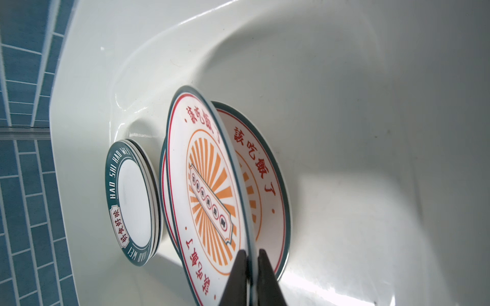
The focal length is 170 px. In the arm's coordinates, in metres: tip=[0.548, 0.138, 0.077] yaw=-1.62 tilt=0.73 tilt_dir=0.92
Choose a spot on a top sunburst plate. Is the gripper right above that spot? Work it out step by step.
Top sunburst plate: at (206, 191)
Going straight down, the gripper lands at: (287, 220)
Gap right in the picture: about -0.064 m
Gap up in the picture: about 0.018 m
Picture right, in the arm's axes = (cos(yaw), sin(yaw)) = (cos(-1.62), sin(-1.62)) = (-0.049, -0.999)
Picture up, in the arm's axes = (-sin(yaw), cos(yaw)) = (0.999, -0.049)
Move = gap right * picture right + gap up * picture up = -0.064 * (-0.049, -0.999) + 0.018 * (0.999, -0.049) = (0.021, 0.063) m
Target = tip + move = (0.548, 0.138) + (0.021, 0.063) = (0.569, 0.201) m
Distance to move = sqrt(0.021^2 + 0.063^2) = 0.066 m
Lined up (within 0.02 m)? 0.066 >= 0.02, so no
